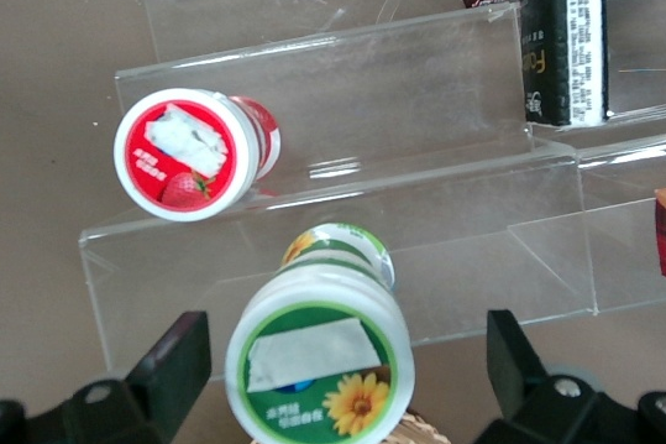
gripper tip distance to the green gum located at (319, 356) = 2 cm
